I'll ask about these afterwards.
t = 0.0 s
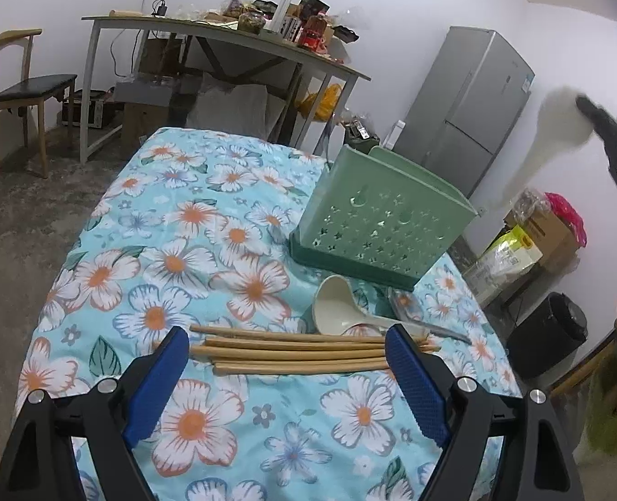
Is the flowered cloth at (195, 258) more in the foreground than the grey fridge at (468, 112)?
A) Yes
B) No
A)
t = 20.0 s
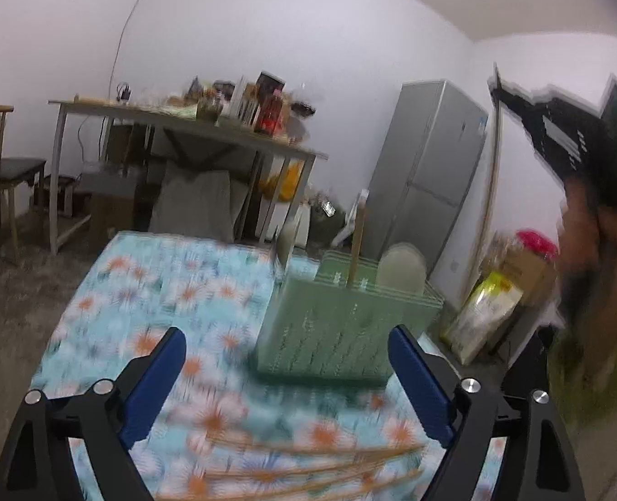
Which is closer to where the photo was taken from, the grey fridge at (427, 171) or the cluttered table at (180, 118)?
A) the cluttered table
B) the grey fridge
A)
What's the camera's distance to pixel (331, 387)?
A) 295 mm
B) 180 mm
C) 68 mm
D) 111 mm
A)
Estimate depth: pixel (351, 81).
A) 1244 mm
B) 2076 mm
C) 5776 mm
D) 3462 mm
B)
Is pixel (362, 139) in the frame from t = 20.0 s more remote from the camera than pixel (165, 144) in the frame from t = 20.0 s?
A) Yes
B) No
A)
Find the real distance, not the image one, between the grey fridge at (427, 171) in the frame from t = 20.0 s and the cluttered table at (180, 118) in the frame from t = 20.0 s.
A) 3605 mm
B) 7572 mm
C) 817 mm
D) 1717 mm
D)
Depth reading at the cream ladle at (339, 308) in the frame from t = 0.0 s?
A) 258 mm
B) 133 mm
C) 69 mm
A)
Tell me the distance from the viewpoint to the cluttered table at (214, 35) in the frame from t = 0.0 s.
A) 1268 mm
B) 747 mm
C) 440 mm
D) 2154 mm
B)
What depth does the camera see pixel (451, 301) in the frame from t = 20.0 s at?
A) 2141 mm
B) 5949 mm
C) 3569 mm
A)
